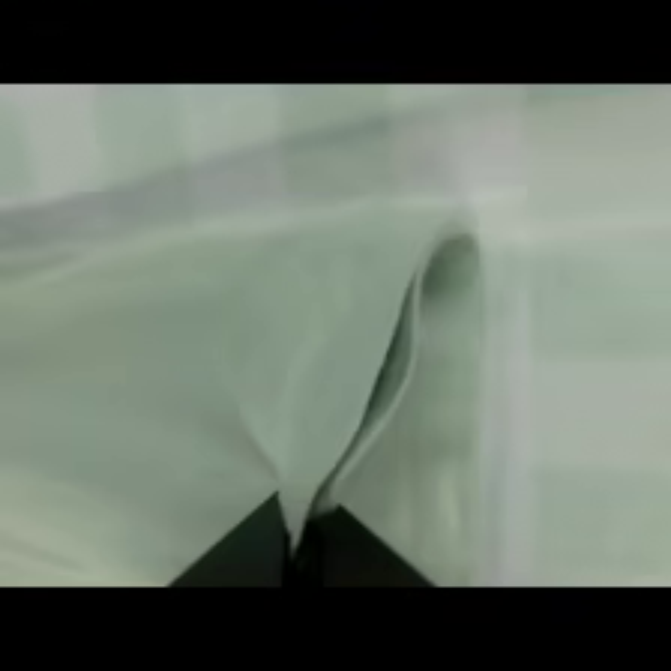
From the camera, how far is the surface at <549, 217>?
A. 32cm
B. 21cm
-> B
How far apart are the surface at <612, 552> and the surface at <585, 220> in real space, point to point?
A. 11cm
B. 16cm
-> A
Could you estimate how far the surface at <585, 220> is from the camera?
A. 4cm
B. 20cm
C. 12cm
D. 7cm
-> B
Pick the nearer of the surface at <477, 307> and the surface at <274, 546>.
A. the surface at <274, 546>
B. the surface at <477, 307>
-> A
Tell me the distance between the camera and the surface at <624, 441>.
A. 11cm
B. 46cm
C. 22cm
-> C
How far into the scene is the surface at <417, 181>, counting from the camera?
A. 22cm
B. 48cm
-> A
Looking at this photo, what's the depth of the surface at <612, 552>?
A. 38cm
B. 24cm
-> B
